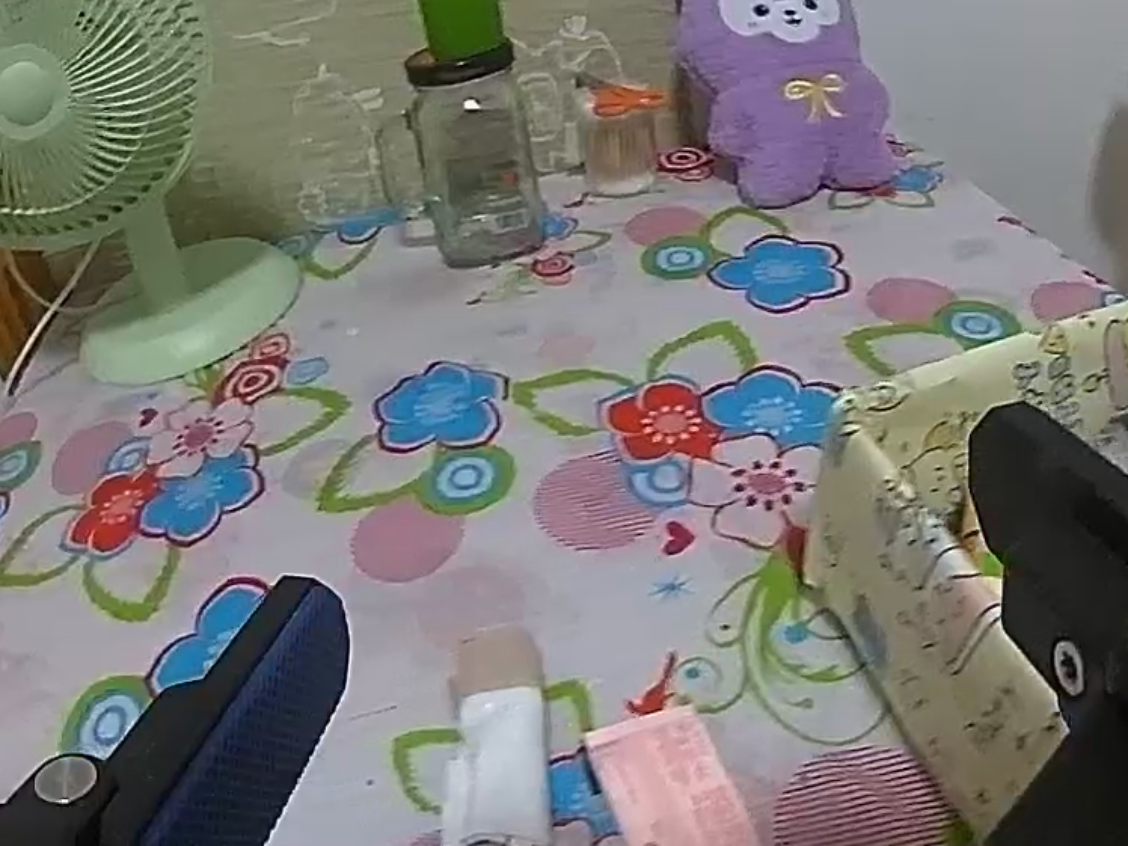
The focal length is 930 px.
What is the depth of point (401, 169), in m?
0.70
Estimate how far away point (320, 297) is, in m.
0.59
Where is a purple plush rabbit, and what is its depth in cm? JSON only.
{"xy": [765, 21], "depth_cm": 62.8}
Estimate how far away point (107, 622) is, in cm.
34.7
